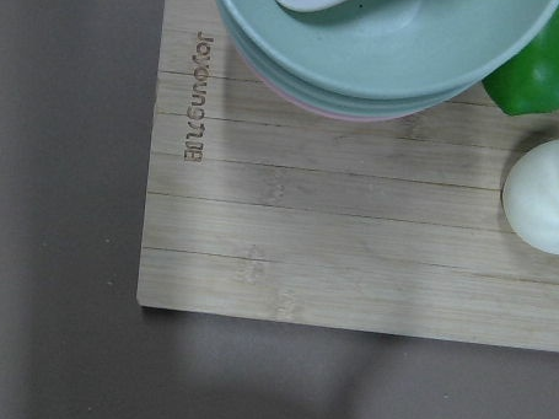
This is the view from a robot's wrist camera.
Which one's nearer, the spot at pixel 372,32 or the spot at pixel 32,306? spot at pixel 372,32
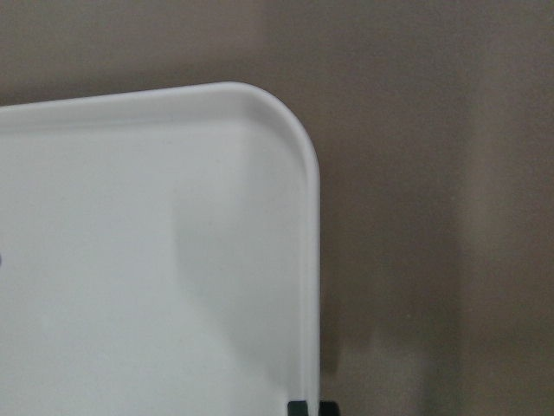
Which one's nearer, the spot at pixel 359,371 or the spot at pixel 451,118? spot at pixel 451,118
